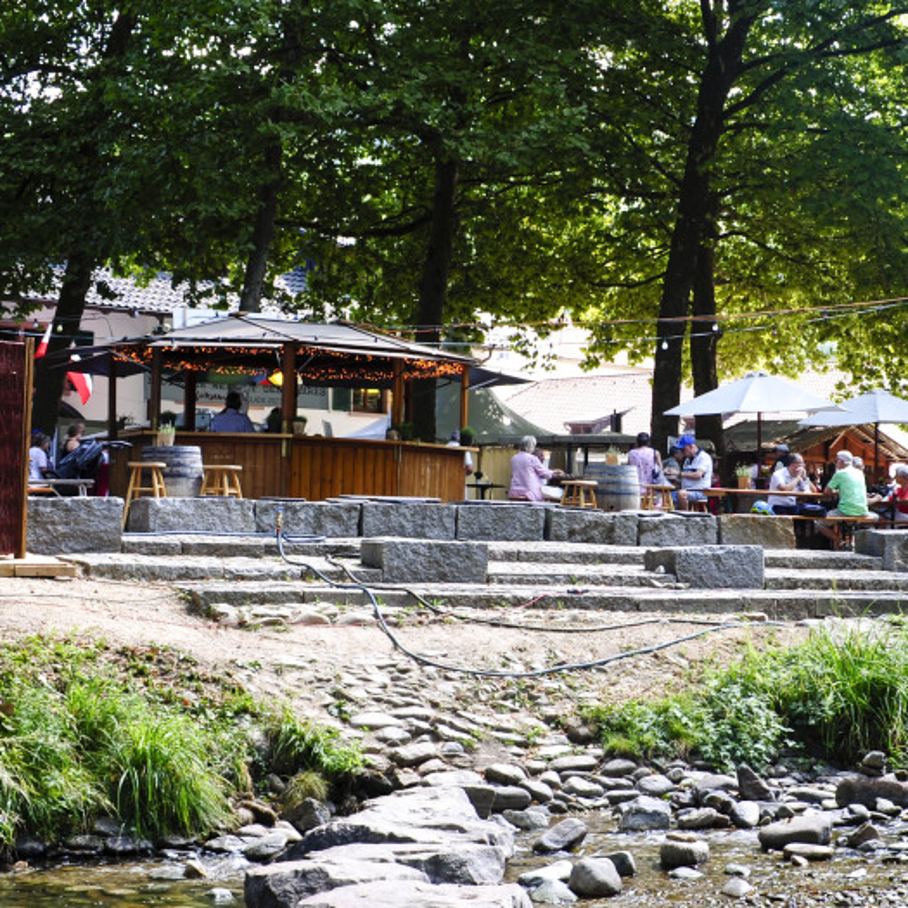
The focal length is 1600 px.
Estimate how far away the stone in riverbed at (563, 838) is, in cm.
850.0
